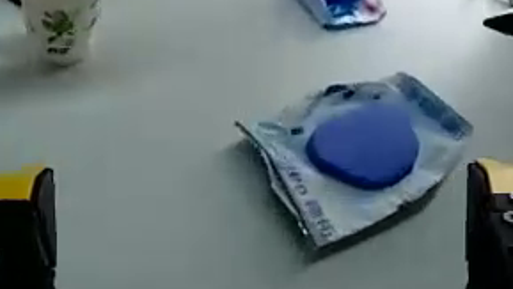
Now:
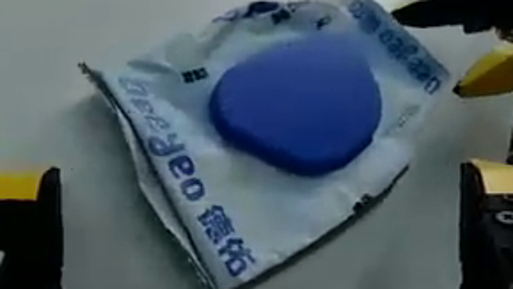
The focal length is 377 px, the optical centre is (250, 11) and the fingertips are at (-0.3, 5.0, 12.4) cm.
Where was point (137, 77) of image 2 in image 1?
[264, 131]
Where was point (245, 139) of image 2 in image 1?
[328, 167]
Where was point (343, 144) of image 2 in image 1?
[391, 171]
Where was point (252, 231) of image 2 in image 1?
[335, 215]
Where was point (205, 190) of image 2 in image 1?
[307, 191]
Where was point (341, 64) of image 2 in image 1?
[390, 123]
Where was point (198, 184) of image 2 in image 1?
[303, 187]
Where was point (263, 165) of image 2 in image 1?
[339, 182]
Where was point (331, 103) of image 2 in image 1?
[383, 147]
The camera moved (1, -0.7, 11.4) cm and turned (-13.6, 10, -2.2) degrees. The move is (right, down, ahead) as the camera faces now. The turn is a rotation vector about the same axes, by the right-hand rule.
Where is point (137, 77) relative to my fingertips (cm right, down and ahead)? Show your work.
Same point in image 1: (264, 131)
Lens distortion: too large to triangulate
Depth by eye ≈ 15.5 cm
Right of the camera ≈ -4.8 cm
Down from the camera ≈ 2.8 cm
Offset = (right, down, depth) − fingertips = (-4.8, 2.8, 15.5) − (-0.3, 5.0, 12.4) = (-4.5, -2.2, 3.1) cm
Between the fingers? no
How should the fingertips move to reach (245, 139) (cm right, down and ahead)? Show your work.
Same point in image 1: (328, 167)
Lens distortion: too large to triangulate
Depth by eye ≈ 15.9 cm
Right of the camera ≈ -0.2 cm
Down from the camera ≈ 5.6 cm
Offset = (right, down, depth) − fingertips = (-0.2, 5.6, 15.9) − (-0.3, 5.0, 12.4) = (0.1, 0.6, 3.5) cm
Between the fingers? no
